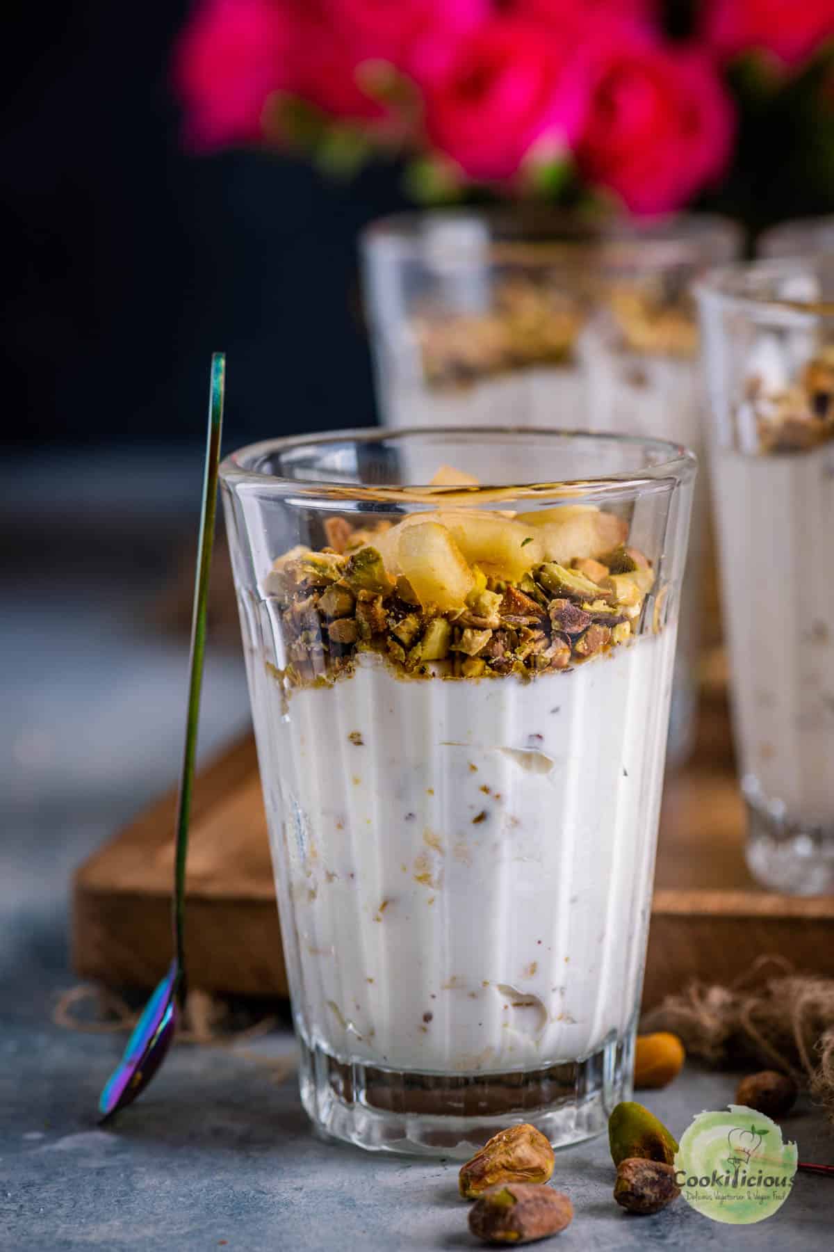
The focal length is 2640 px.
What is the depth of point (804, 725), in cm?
52.2
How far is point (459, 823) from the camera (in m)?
0.419
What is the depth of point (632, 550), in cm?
42.7
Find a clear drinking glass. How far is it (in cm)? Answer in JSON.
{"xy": [461, 764], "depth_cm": 41.6}
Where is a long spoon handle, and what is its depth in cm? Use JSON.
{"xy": [199, 657], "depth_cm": 43.9}
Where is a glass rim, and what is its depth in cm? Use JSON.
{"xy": [460, 494], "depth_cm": 40.8}
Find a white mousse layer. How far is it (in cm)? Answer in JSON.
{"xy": [469, 857], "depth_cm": 42.2}
